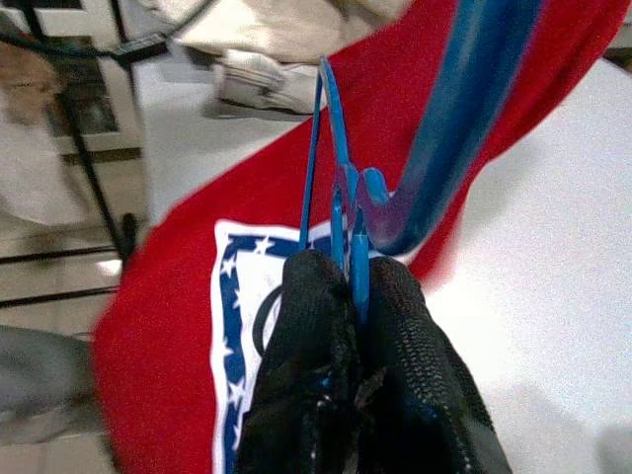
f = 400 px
At what distance from the camera does the surface at column 181, row 403 appear?
=> approximately 8.4 in
Is the distance from the camera to the surface at column 598, row 400 smaller than the distance from the camera to the surface at column 273, row 95? Yes or no?
=> yes
Tell me whether the surface at column 510, row 390 is closer to the camera than the surface at column 264, row 117. Yes or no?
=> yes
Work out how far the surface at column 353, row 459 is from the camera's viewpoint.
=> approximately 2.3 in
the camera and the surface at column 611, row 389 less than 20 in apart? Yes or no?
=> yes
In the actual world, the surface at column 611, row 389 is how far from the surface at column 273, row 95?
=> approximately 14.2 in
